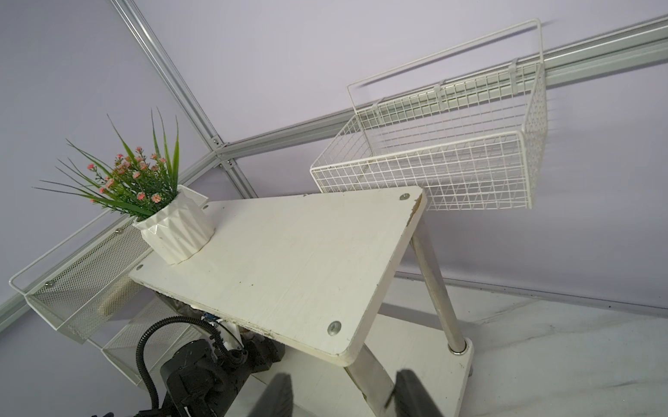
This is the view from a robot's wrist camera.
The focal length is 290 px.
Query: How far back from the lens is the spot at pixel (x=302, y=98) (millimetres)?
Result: 573 millimetres
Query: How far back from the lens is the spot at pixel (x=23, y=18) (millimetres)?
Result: 571 millimetres
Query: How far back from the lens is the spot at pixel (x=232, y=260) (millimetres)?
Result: 391 millimetres
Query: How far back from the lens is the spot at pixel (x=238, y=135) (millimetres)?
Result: 759 millimetres
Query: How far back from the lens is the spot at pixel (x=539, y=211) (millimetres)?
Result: 457 millimetres
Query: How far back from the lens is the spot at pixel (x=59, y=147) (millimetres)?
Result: 603 millimetres
